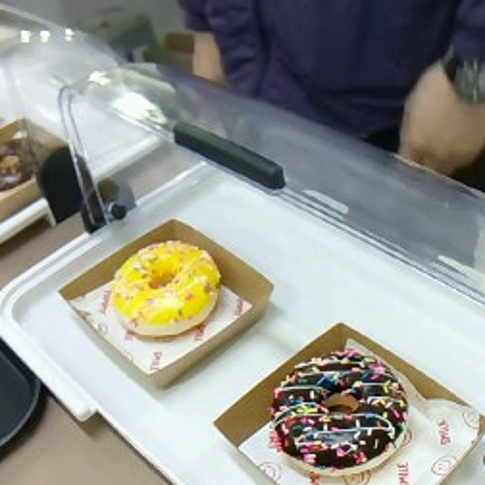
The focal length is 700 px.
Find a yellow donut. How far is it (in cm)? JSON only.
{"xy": [166, 289], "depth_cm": 56.4}
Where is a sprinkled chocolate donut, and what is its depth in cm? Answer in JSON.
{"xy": [341, 405], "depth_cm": 46.1}
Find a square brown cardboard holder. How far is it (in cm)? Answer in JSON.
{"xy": [243, 280], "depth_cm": 58.2}
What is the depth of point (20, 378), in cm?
56.0
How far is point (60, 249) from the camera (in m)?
0.63
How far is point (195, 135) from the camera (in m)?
0.42
